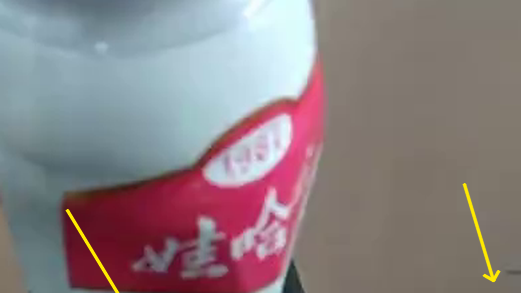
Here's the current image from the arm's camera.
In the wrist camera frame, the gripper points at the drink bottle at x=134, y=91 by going up.
